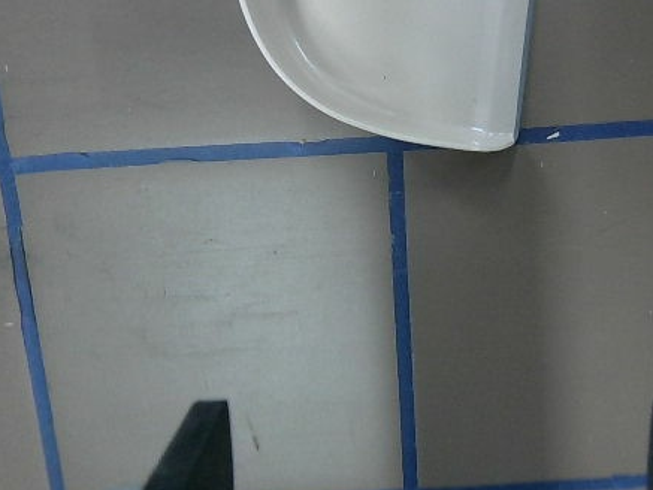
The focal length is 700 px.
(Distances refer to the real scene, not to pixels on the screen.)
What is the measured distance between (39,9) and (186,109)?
3.91 inches

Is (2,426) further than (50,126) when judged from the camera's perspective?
Yes

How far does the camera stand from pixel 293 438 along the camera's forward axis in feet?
1.544

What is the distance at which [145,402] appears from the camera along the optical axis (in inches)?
18.61

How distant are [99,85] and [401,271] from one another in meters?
0.213

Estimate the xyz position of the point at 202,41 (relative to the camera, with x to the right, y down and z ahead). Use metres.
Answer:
(-0.072, -0.120, 0.417)

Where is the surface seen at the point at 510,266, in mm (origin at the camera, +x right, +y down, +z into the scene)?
(116, 14, 433)

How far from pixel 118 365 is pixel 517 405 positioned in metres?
0.262

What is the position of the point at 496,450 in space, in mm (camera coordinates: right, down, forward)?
(114, 138, 462)

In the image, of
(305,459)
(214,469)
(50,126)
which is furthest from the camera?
(305,459)

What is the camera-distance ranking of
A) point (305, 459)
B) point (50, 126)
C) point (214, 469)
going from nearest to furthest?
point (214, 469), point (50, 126), point (305, 459)

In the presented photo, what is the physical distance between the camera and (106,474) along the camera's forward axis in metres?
0.487

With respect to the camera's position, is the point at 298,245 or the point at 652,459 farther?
the point at 298,245

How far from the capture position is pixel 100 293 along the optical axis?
1.501ft

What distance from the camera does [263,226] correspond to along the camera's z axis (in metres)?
0.439

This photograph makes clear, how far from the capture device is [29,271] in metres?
0.458

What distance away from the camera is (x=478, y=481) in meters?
0.468

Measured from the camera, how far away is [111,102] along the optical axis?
429 mm

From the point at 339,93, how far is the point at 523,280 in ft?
0.535

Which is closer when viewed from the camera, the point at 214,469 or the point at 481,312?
the point at 214,469

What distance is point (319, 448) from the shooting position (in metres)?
0.471

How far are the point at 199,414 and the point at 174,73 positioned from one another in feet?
1.053

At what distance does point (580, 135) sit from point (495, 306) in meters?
0.119
